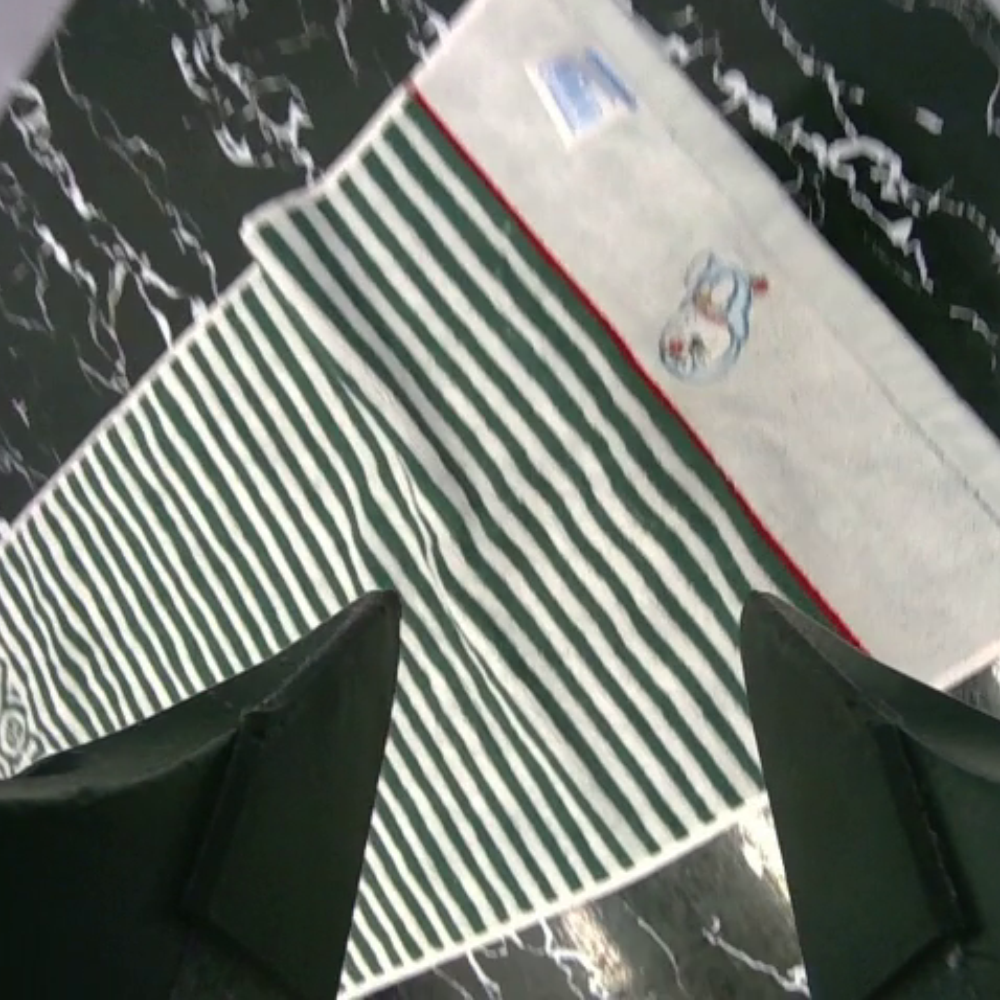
from the camera's view, the striped strip is, relative to the small label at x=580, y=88, on the left.
Increasing the gripper's distance from the striped towel at x=538, y=373 requires a lateral move to the right.
The answer for where the small label is vertically in the image relative to the striped towel at x=538, y=373 is up.
